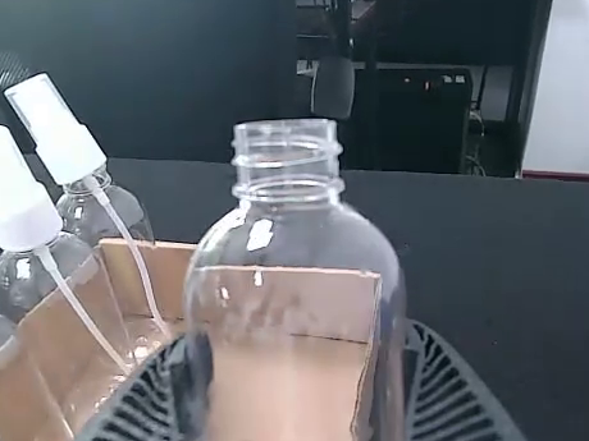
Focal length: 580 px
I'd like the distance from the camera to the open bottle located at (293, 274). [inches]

4.2

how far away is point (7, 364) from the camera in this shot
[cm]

19.6

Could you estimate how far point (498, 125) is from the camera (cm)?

171.2

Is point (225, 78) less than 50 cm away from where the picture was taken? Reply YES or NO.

NO.

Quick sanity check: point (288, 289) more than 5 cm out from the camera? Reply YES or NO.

YES.

